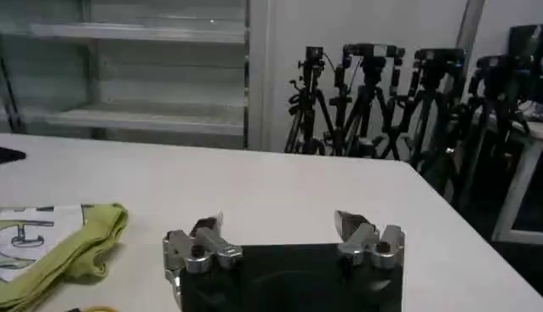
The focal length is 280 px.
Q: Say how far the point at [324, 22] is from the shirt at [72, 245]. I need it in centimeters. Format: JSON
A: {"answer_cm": 156.7}
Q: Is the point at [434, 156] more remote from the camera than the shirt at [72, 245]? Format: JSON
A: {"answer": true}
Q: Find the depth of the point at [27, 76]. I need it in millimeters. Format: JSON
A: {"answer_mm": 1192}
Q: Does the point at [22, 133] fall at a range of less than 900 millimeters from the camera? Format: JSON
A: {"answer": false}
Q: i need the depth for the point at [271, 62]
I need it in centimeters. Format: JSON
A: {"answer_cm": 160.0}
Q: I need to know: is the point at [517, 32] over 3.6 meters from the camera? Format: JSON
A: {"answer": false}
